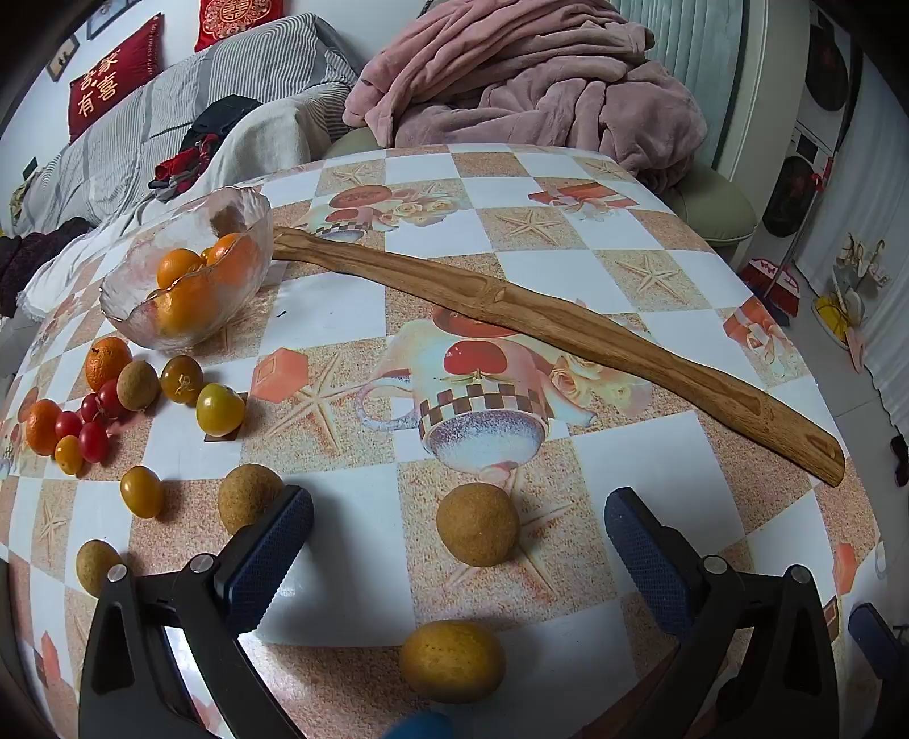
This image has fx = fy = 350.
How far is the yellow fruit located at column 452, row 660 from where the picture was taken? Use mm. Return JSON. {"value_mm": 68}
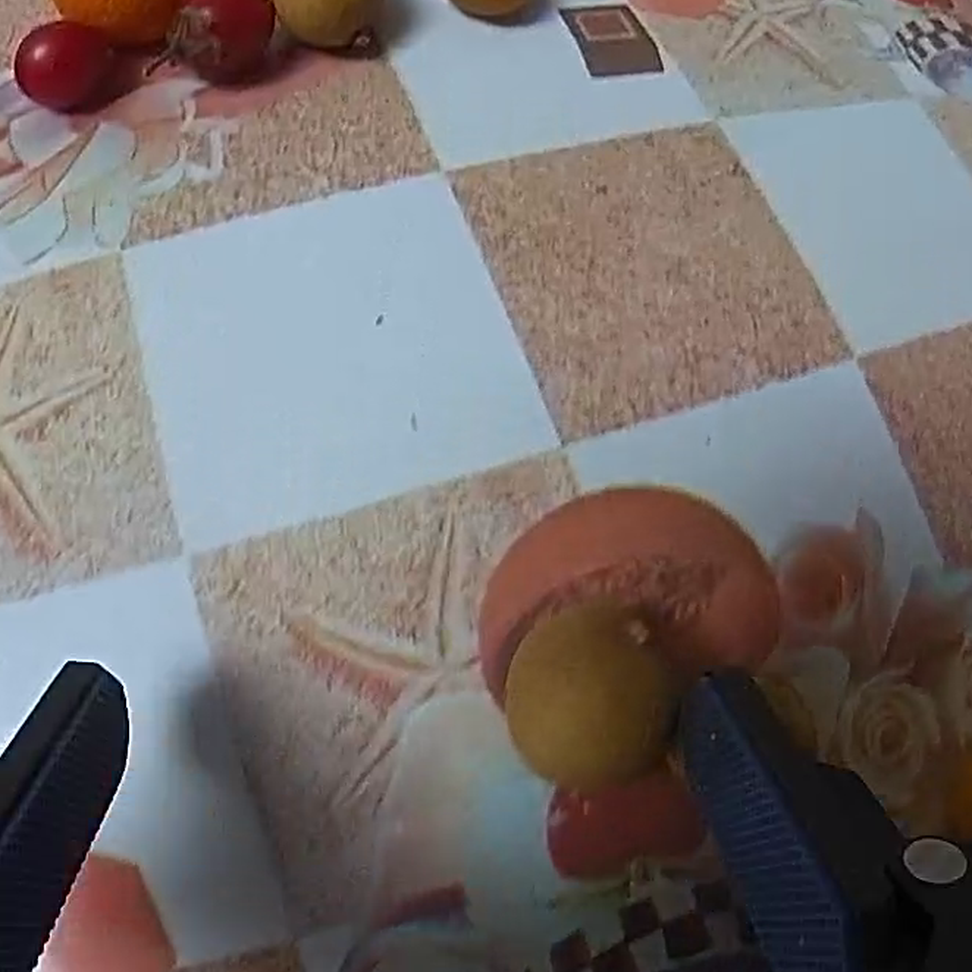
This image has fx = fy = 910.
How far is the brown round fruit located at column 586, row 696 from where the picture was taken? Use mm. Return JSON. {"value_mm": 119}
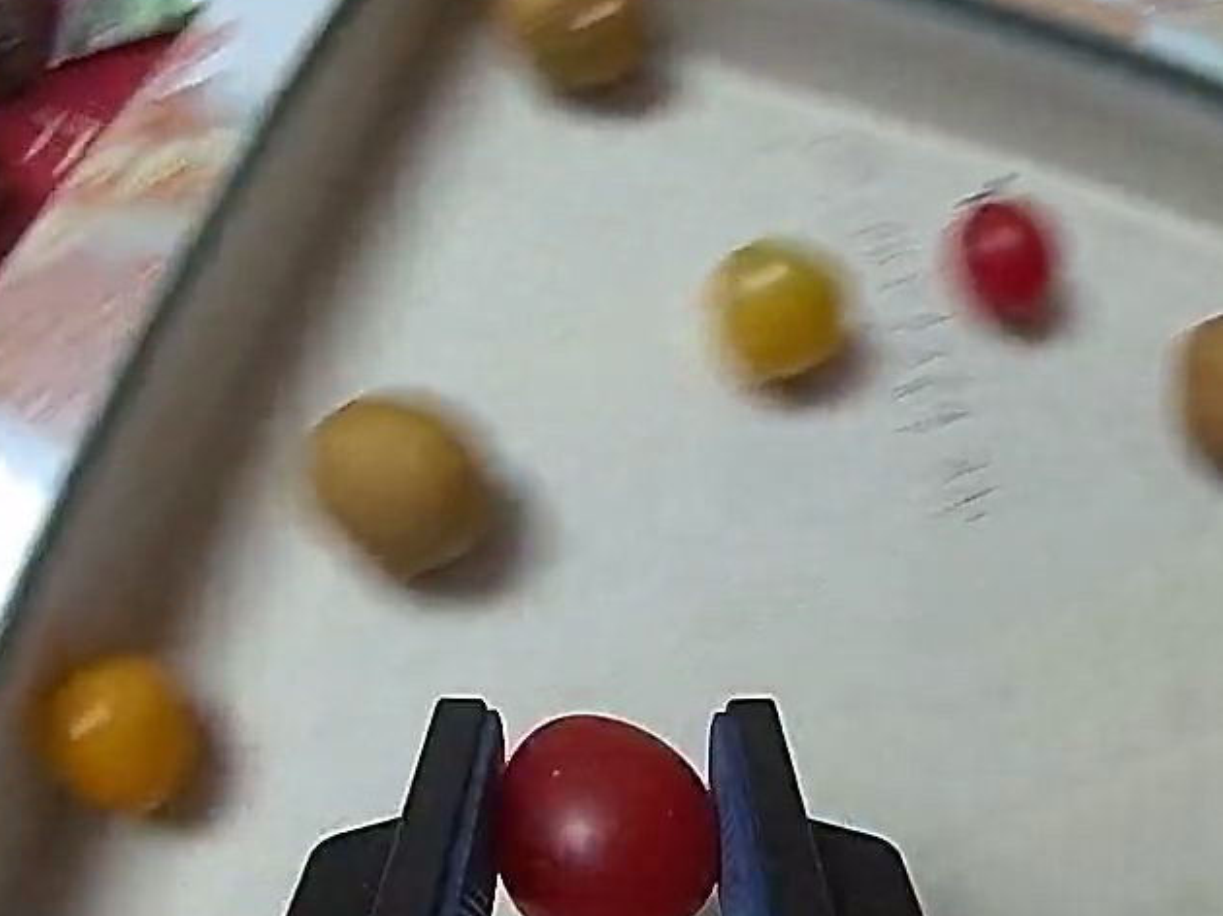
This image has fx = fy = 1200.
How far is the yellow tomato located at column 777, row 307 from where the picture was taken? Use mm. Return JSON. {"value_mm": 183}
